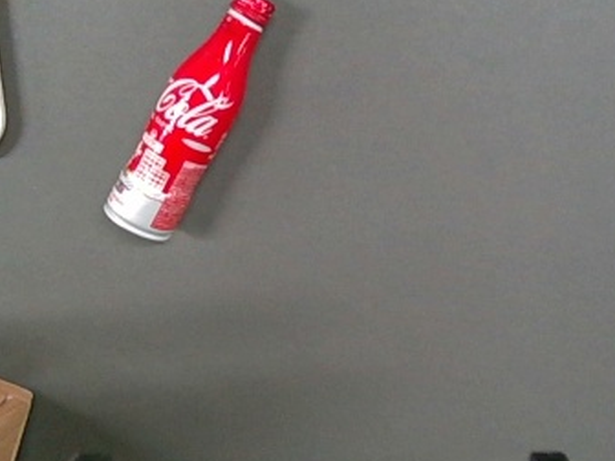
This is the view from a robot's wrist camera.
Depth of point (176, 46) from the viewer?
About 52.6 cm.

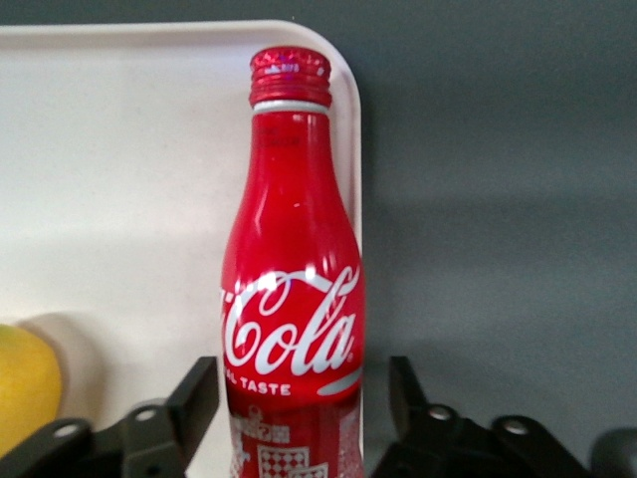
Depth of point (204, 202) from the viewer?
About 16.9 cm.

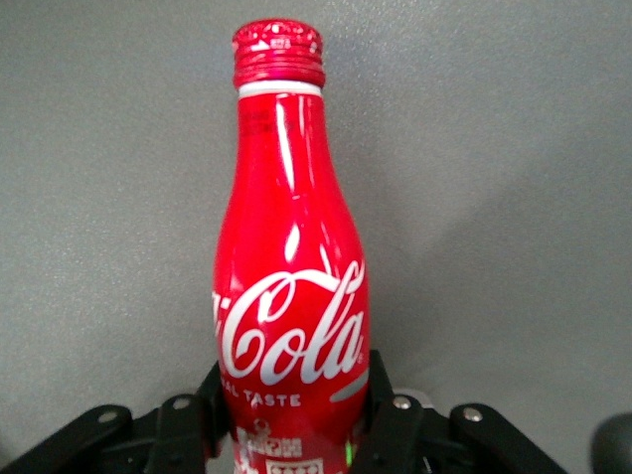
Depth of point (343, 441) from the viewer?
About 11.5 cm.

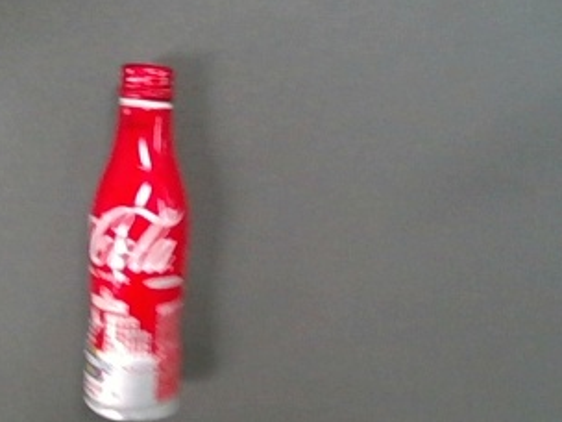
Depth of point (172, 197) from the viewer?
About 35.3 cm.

